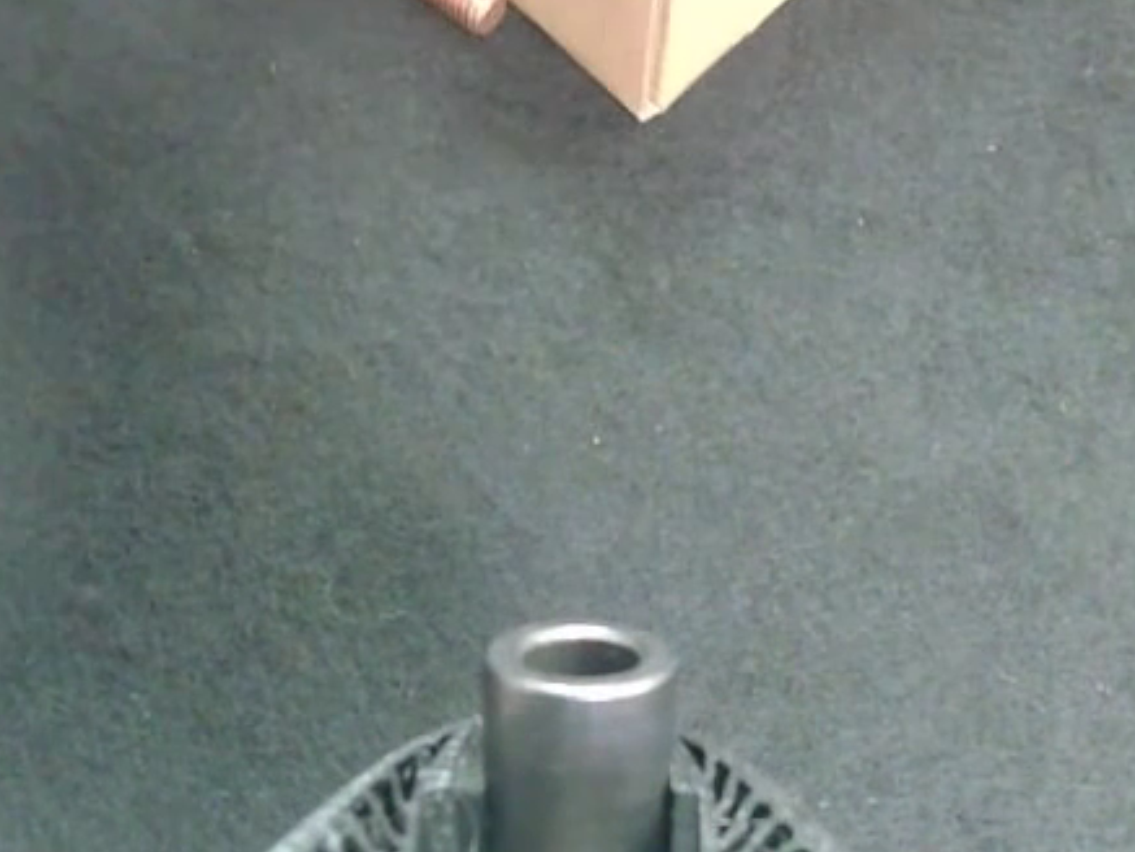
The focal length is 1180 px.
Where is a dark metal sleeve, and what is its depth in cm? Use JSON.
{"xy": [575, 811], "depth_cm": 11.5}
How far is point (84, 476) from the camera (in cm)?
19.9
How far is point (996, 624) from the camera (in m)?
0.195
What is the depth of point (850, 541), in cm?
19.9
